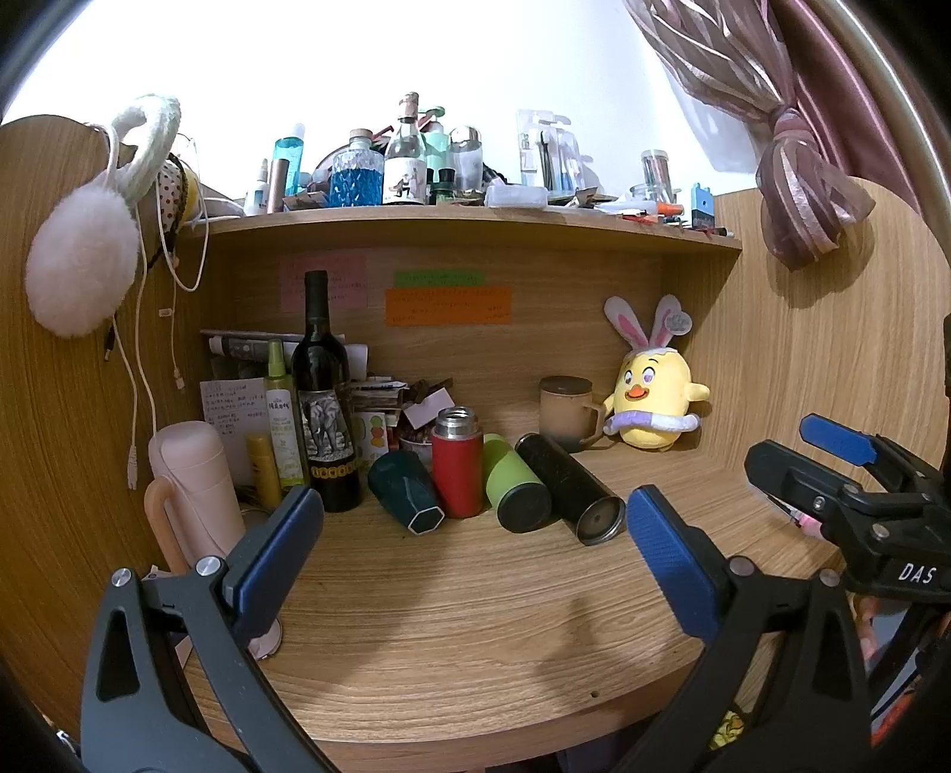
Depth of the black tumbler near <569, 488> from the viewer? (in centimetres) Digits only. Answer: 39
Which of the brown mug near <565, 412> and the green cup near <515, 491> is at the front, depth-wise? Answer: green cup
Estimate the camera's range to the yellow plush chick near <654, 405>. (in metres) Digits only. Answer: 0.55
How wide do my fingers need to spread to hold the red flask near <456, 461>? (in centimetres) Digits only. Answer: 6
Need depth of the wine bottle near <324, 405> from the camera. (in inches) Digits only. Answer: 15
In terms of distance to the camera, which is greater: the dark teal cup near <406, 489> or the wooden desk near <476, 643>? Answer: dark teal cup
